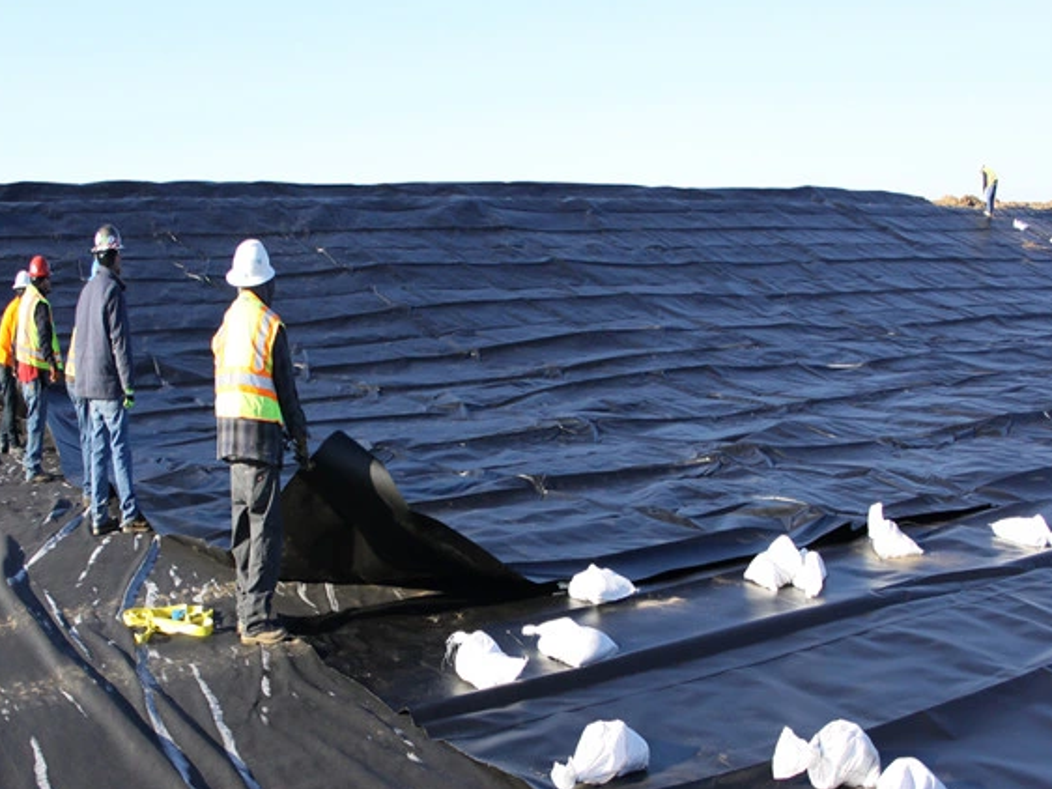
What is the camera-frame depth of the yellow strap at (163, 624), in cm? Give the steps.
Edges: (123, 623), (214, 619)
Real size parallel to the image plane ≈ 34.3 cm
Size in pixels = √((214 − 123)² + (623 − 619)²) = 91 px
Focal length ≈ 1170 px
Depth = focal length × real size ÷ size in pixels = 1170 × 34.3 ÷ 91 = 441.0 cm
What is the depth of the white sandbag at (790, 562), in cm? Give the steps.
Edges: (753, 556), (821, 593)
Real size parallel to the image plane ≈ 32.6 cm
Size in pixels = √((821 − 753)² + (593 − 556)²) = 77 px
Depth = focal length × real size ÷ size in pixels = 1170 × 32.6 ÷ 77 = 495.4 cm
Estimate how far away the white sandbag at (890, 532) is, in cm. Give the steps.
Edges: (872, 504), (919, 557)
Real size parallel to the image plane ≈ 33.3 cm
Size in pixels = √((919 − 872)² + (557 − 504)²) = 71 px
Depth = focal length × real size ÷ size in pixels = 1170 × 33.3 ÷ 71 = 548.7 cm
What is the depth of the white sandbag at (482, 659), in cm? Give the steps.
Edges: (449, 636), (518, 679)
Real size parallel to the image plane ≈ 27.2 cm
Size in pixels = √((518 − 449)² + (679 − 636)²) = 81 px
Depth = focal length × real size ÷ size in pixels = 1170 × 27.2 ÷ 81 = 392.9 cm
